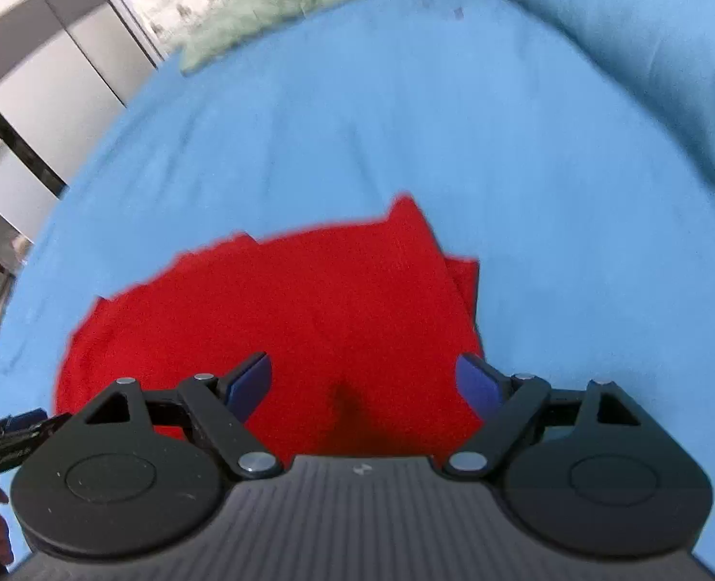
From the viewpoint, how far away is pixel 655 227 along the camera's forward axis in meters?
0.137

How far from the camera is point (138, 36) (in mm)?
1047

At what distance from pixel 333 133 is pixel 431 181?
0.437 ft

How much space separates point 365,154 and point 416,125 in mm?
49

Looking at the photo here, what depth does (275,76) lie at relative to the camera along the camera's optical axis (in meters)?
0.483

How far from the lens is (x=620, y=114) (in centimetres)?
17.9

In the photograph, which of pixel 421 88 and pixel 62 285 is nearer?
pixel 421 88

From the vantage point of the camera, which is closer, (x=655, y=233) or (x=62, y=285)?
(x=655, y=233)

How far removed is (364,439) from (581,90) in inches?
11.27

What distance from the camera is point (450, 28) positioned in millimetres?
371

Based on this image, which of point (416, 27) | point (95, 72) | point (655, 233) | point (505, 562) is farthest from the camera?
point (95, 72)

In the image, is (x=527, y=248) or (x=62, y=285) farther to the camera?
(x=62, y=285)

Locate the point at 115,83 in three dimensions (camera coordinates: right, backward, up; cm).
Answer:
(-100.8, -104.4, 84.8)

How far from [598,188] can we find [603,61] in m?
0.170

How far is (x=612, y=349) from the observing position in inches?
4.92

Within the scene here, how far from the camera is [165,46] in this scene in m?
1.004

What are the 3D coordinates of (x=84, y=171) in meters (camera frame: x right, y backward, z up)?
(-0.718, -0.701, 0.307)

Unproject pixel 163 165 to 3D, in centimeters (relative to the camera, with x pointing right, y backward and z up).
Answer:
(-29.4, -46.2, 18.7)

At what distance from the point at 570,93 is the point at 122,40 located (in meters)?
1.737

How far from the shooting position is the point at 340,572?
1.51 inches

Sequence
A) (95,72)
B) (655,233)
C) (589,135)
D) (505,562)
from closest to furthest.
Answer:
(505,562) → (655,233) → (589,135) → (95,72)

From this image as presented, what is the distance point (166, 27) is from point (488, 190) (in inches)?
56.33

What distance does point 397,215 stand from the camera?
0.706ft
